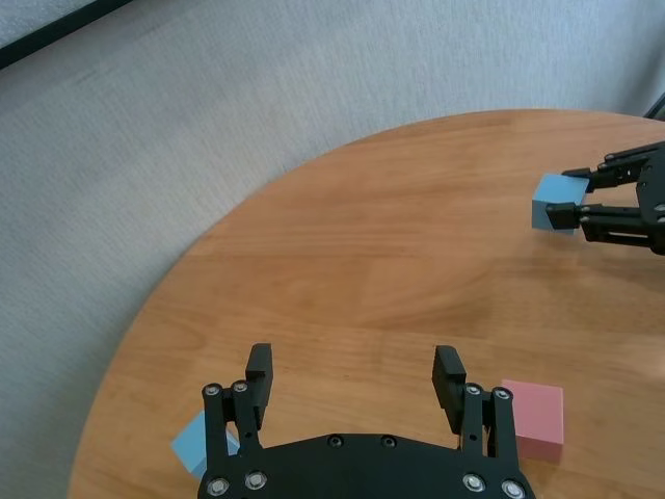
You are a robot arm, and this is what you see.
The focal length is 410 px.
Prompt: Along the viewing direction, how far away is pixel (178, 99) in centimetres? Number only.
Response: 43.2

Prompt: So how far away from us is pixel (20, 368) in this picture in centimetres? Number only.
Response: 42.5

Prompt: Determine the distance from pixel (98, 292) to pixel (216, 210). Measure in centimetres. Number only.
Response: 16.2

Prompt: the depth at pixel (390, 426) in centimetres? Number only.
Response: 26.1

